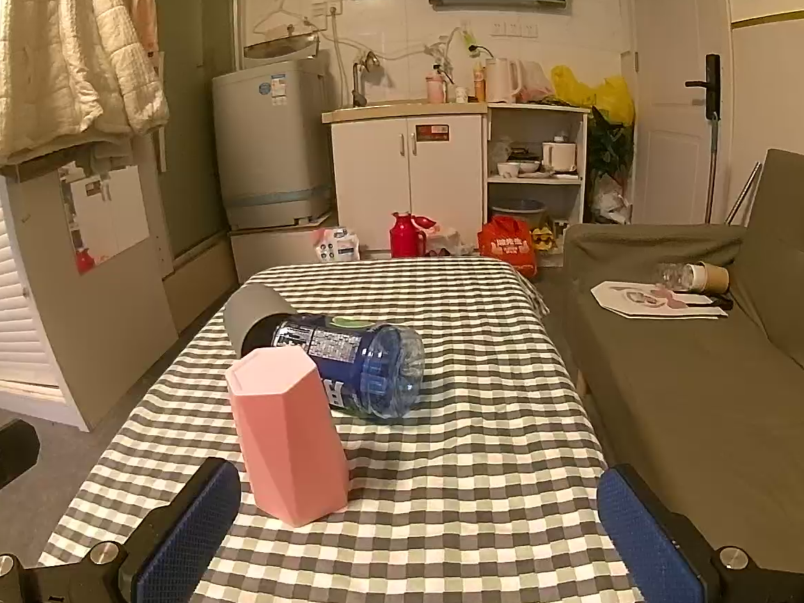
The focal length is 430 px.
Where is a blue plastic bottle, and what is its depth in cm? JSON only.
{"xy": [372, 365], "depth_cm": 29.7}
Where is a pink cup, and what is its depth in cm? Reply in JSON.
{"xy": [295, 460], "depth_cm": 21.9}
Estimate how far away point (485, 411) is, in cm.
32.6
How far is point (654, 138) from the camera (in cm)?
164.3
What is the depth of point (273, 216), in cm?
191.3
